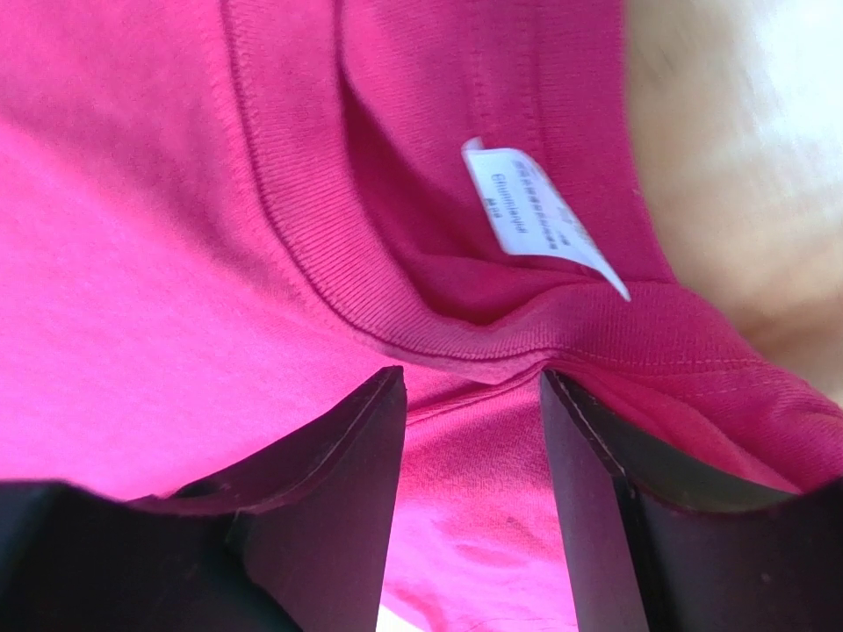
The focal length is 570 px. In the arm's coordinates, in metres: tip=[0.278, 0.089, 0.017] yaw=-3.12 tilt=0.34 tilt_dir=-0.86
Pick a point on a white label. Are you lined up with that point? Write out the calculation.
White label: at (540, 218)
Spot straight below the gripper: (479, 379)
Error right in the picture ≈ 0.014 m
Error up in the picture ≈ 0.049 m
Picture right, in the arm's axes = (cos(yaw), sin(yaw)) = (cos(-3.12), sin(-3.12)) = (-1.000, -0.022)
Picture up, in the arm's axes = (-sin(yaw), cos(yaw)) = (0.022, -1.000)
Move = error right · picture right + error up · picture up = 0.014 · (-1.000, -0.022) + 0.049 · (0.022, -1.000) = (-0.013, -0.049) m
Goal = tip + move = (0.278, 0.089) + (-0.013, -0.049) = (0.265, 0.040) m
Distance to move = √((-0.013)² + (-0.049)²) = 0.051 m
Lined up (within 0.02 m)? 0.051 ≥ 0.02, so no
